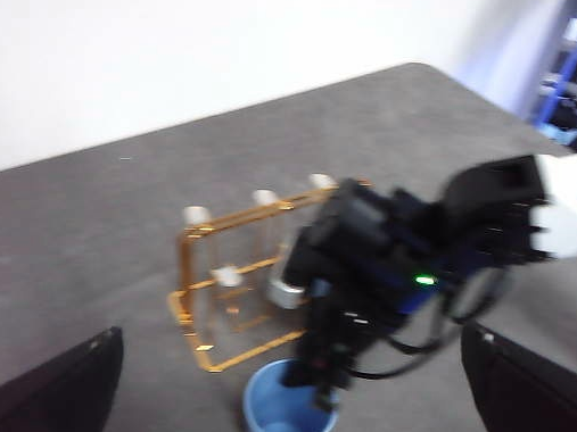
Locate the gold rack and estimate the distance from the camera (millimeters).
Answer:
[188,272], 552 millimeters

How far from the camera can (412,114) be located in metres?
1.041

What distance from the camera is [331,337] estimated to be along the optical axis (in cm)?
42.9

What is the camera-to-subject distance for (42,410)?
0.311ft

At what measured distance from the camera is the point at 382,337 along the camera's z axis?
418 mm

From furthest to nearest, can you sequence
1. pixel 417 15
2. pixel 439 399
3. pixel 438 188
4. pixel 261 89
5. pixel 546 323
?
pixel 417 15, pixel 261 89, pixel 438 188, pixel 546 323, pixel 439 399

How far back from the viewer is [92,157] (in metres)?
0.857

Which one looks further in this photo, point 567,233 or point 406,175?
point 406,175

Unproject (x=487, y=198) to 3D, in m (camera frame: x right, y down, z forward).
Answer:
(0.131, -0.012, 0.342)

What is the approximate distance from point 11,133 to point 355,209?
2.073 feet

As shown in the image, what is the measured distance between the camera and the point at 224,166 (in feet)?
2.850

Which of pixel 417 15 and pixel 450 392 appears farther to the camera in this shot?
pixel 417 15

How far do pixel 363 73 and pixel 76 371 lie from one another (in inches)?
44.36

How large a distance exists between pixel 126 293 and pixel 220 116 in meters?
0.434

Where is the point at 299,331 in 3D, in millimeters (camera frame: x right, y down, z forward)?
(14, 145, 640)

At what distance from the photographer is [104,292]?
0.660 meters

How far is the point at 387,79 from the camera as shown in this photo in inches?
44.72

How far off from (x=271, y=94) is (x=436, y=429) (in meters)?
0.704
